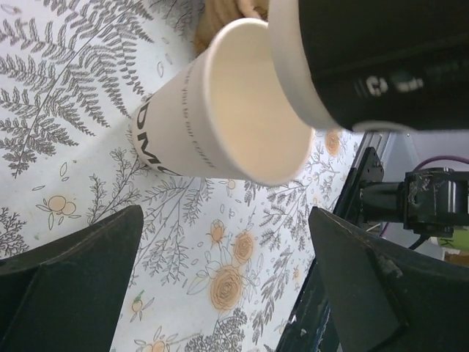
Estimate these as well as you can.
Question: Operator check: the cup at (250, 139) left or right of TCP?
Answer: Right.

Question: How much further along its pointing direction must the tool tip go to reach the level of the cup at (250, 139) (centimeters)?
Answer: 5.3 centimeters.

